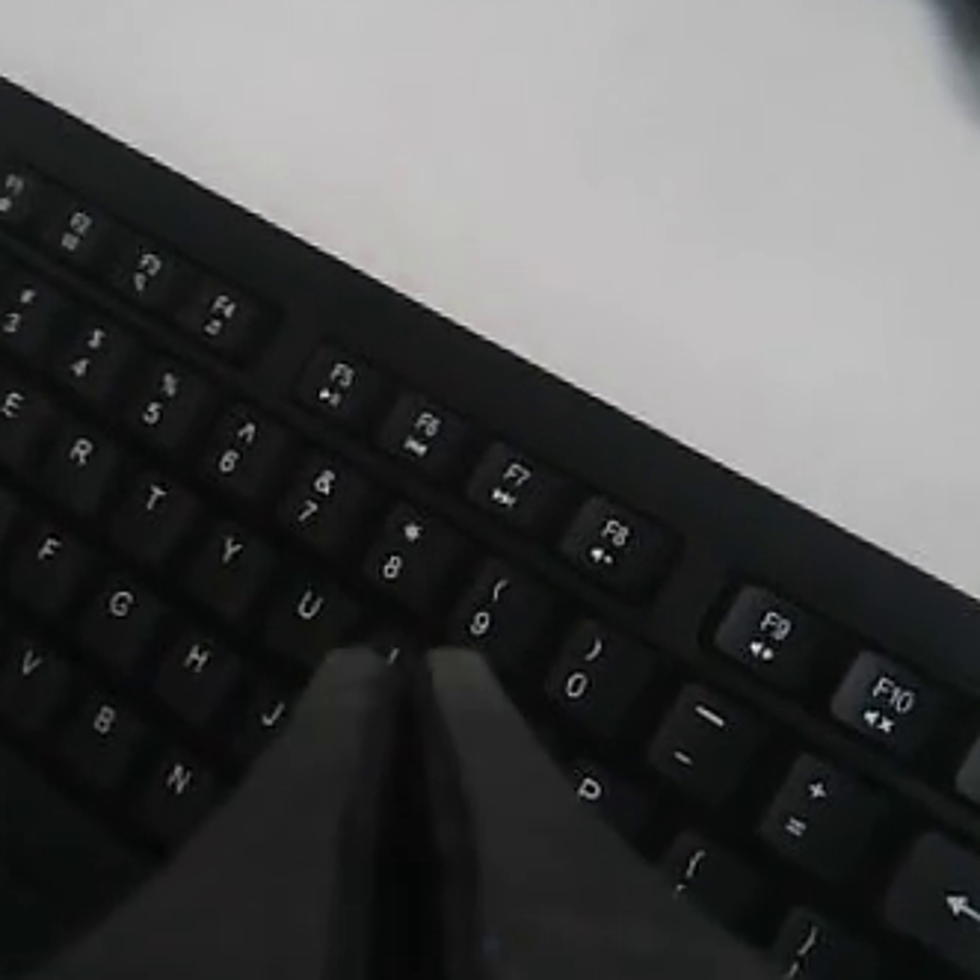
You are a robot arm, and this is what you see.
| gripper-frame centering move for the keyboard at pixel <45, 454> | left: 65 millimetres and down: 31 millimetres |
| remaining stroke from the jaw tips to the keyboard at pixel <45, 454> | 163 millimetres |
